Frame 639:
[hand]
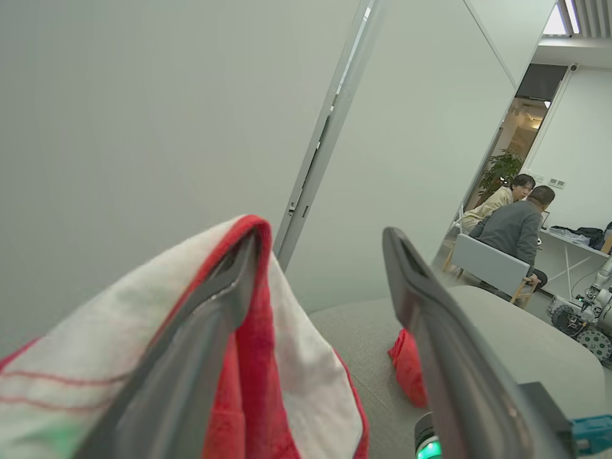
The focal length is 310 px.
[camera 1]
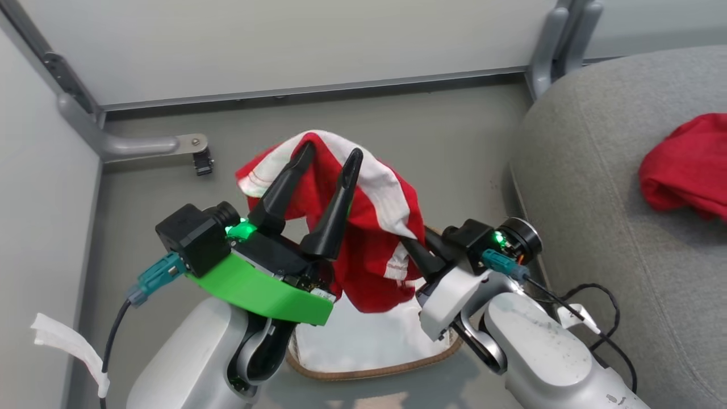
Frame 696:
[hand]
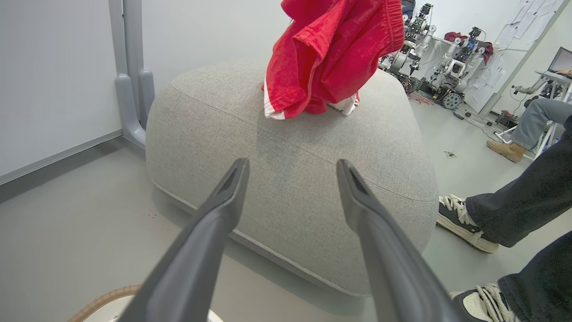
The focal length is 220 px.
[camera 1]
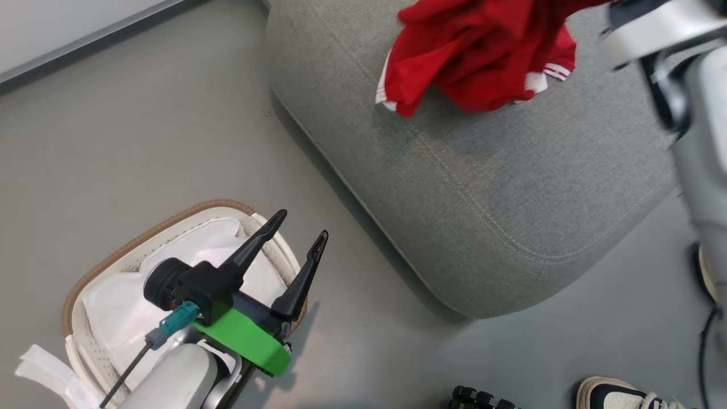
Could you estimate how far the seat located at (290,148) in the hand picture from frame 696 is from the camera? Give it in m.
0.3 m

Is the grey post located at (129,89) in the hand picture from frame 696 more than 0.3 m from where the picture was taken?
Yes

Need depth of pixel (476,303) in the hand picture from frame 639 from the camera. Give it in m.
1.0 m

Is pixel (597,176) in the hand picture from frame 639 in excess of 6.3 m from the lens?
No

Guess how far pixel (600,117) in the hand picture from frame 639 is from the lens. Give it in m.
3.2 m

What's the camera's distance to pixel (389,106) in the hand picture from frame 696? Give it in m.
0.5 m

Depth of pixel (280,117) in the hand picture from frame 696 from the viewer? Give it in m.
0.3 m

